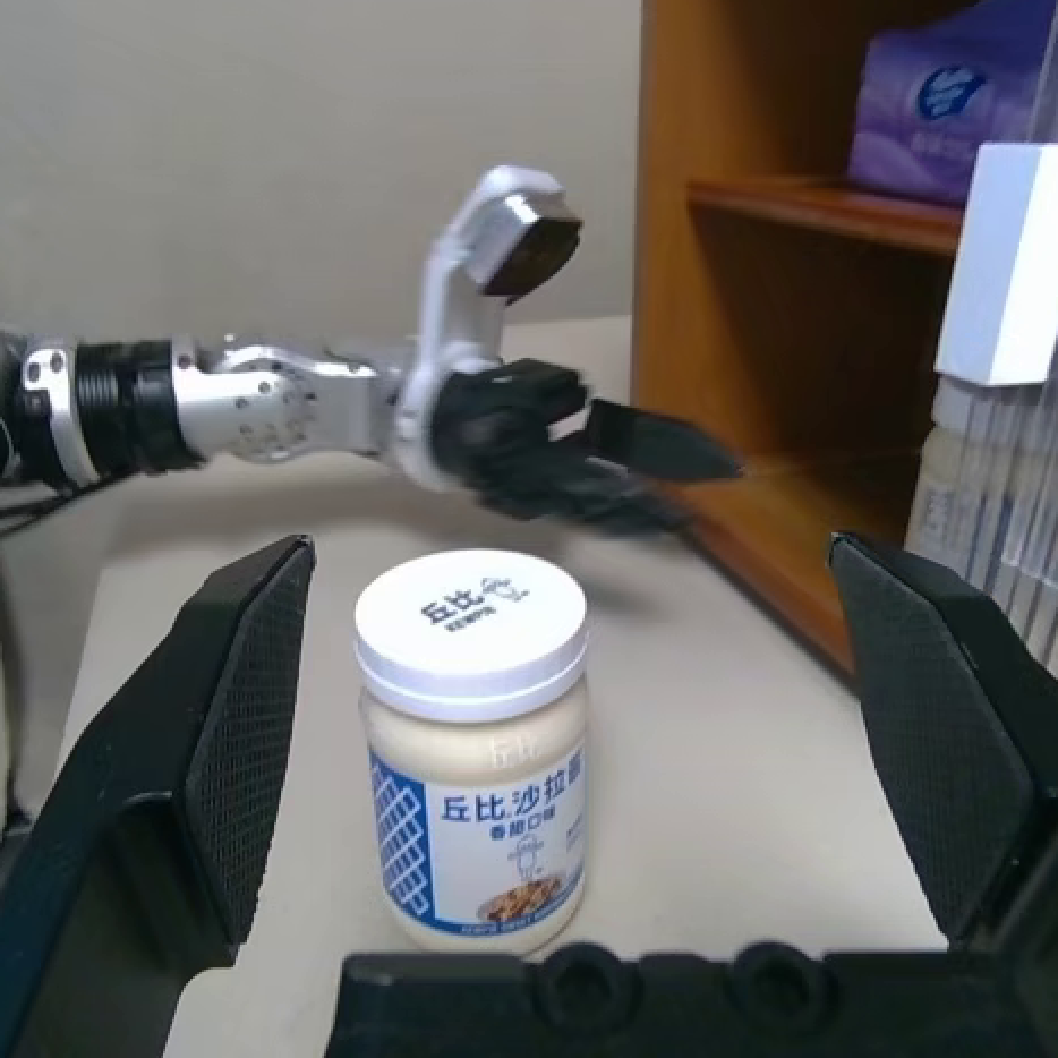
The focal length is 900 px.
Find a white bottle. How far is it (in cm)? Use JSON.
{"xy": [470, 637], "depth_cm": 19.8}
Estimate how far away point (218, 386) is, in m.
0.370
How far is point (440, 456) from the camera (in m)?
0.356
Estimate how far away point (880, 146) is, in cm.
31.4
